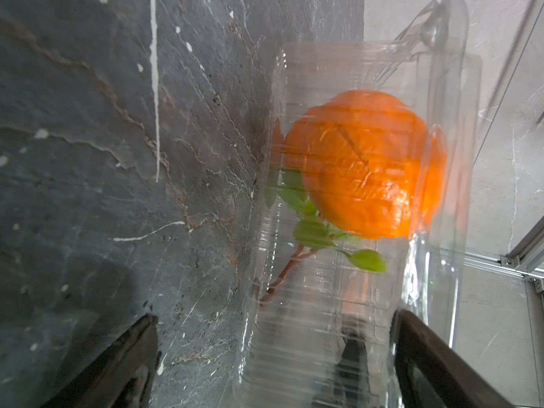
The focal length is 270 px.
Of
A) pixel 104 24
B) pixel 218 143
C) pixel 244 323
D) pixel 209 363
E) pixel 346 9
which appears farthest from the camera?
pixel 346 9

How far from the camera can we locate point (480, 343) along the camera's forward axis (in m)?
0.676

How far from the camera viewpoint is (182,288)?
12.8 centimetres

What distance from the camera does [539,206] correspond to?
1.848 feet

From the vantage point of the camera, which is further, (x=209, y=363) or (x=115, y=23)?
(x=209, y=363)

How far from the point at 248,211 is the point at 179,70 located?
91mm

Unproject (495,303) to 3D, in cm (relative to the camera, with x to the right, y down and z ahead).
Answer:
(57.0, 23.4, 70.6)

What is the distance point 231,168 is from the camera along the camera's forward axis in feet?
0.480

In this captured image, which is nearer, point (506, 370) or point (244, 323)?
point (244, 323)

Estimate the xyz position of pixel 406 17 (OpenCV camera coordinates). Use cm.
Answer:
(20.5, -26.5, 38.9)

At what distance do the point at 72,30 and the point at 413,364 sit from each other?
0.430 feet

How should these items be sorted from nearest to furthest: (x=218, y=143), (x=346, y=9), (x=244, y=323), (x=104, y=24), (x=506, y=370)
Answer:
(x=104, y=24) < (x=218, y=143) < (x=244, y=323) < (x=346, y=9) < (x=506, y=370)

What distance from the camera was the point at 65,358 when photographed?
8.6 centimetres

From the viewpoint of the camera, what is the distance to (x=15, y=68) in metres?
0.060

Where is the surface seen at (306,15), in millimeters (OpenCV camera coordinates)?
(27, -136, 198)

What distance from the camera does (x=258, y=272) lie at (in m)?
0.195

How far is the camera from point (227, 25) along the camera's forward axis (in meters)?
0.120

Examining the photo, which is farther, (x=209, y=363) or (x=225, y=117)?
(x=209, y=363)

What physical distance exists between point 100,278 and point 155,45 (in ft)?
0.245

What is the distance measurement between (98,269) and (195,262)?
49mm

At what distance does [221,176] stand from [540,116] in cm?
56.1

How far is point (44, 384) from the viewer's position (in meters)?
0.081

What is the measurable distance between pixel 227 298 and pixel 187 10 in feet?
0.459
